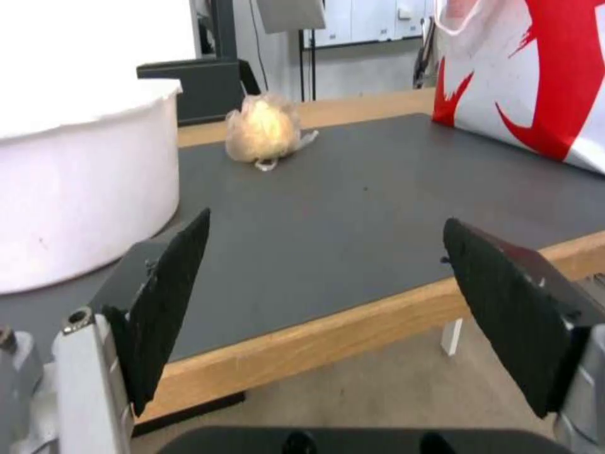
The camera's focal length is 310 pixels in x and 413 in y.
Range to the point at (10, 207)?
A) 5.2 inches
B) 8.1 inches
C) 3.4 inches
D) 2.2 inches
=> B
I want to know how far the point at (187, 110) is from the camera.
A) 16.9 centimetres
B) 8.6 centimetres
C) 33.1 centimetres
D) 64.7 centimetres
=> D
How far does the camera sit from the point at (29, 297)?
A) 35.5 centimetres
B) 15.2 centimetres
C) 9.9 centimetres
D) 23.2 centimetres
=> D
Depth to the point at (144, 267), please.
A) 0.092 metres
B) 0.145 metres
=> A
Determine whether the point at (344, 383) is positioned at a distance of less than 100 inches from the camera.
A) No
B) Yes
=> B
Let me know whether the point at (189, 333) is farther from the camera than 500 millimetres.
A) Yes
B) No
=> B
